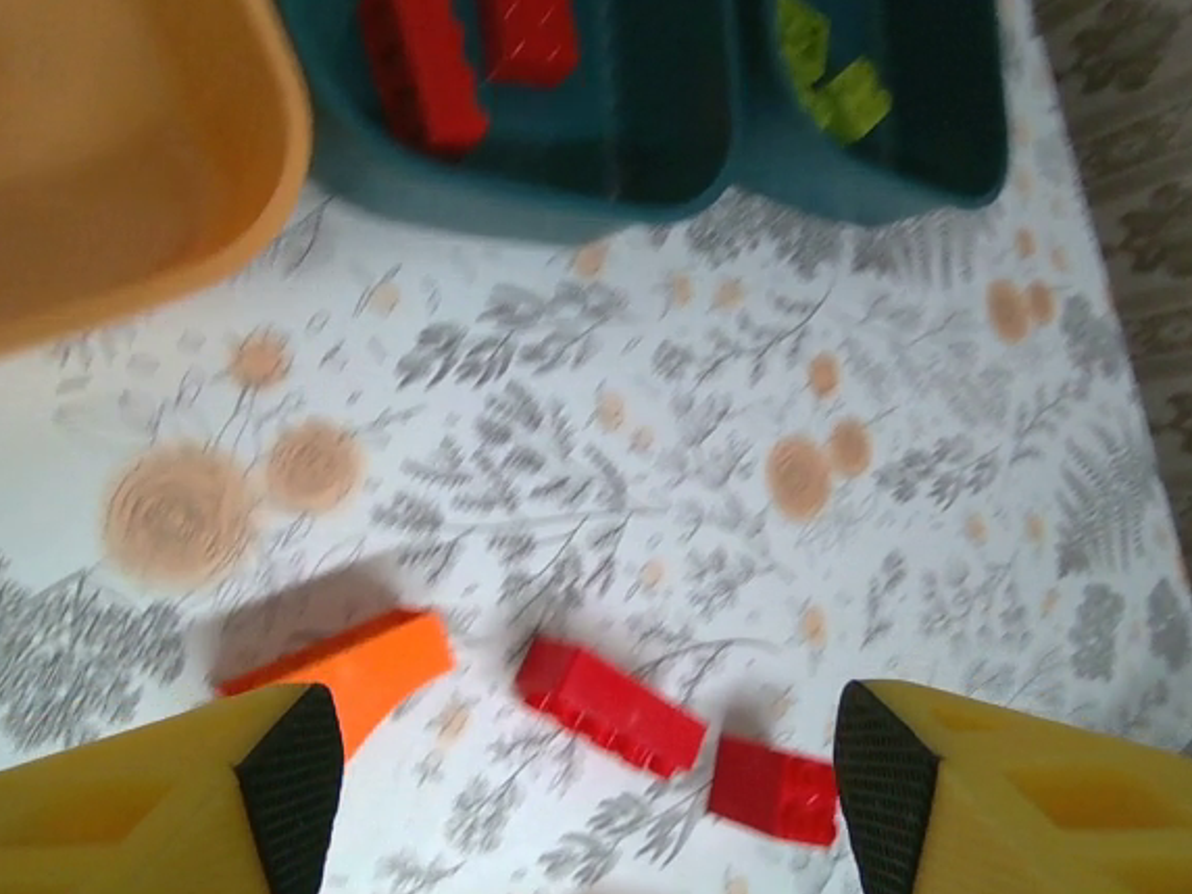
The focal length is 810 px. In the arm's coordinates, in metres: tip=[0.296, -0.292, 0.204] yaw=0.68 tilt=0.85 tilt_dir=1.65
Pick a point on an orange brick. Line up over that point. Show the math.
Orange brick: pixel (346, 672)
Where the gripper would land: (258, 648)
Gap right in the picture ≈ 0.018 m
Gap up in the picture ≈ -0.006 m
Picture right, in the arm's axes = (cos(yaw), sin(yaw)) = (cos(0.68), sin(0.68)) = (0.778, 0.629)
Picture up, in the arm's axes = (-sin(yaw), cos(yaw)) = (-0.629, 0.778)
Move = gap right × picture right + gap up × picture up = 0.018 × (0.778, 0.629) + (-0.006) × (-0.629, 0.778) = (0.018, 0.007) m
Target = tip + move = (0.296, -0.292) + (0.018, 0.007) = (0.314, -0.285) m
Length of the move = √(0.018² + 0.007²) = 0.019 m
Already lined up (within 0.02 m)? 0.019 < 0.02, so yes
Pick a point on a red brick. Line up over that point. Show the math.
Red brick: pixel (611, 707)
Where the gripper would land: (258, 648)
Gap right in the picture ≈ 0.109 m
Gap up in the picture ≈ -0.023 m
Picture right, in the arm's axes = (cos(yaw), sin(yaw)) = (cos(0.68), sin(0.68)) = (0.778, 0.629)
Picture up, in the arm's axes = (-sin(yaw), cos(yaw)) = (-0.629, 0.778)
Move = gap right × picture right + gap up × picture up = 0.109 × (0.778, 0.629) + (-0.023) × (-0.629, 0.778) = (0.099, 0.051) m
Target = tip + move = (0.296, -0.292) + (0.099, 0.051) = (0.395, -0.241) m
Length of the move = √(0.099² + 0.051²) = 0.111 m
Already lined up (within 0.02 m)? 0.111 ≥ 0.02, so no
